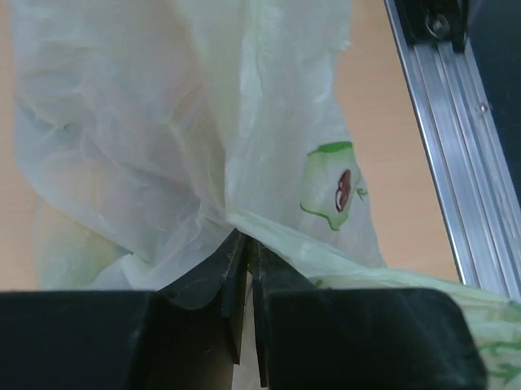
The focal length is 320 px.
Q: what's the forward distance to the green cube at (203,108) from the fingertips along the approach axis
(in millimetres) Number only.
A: not visible
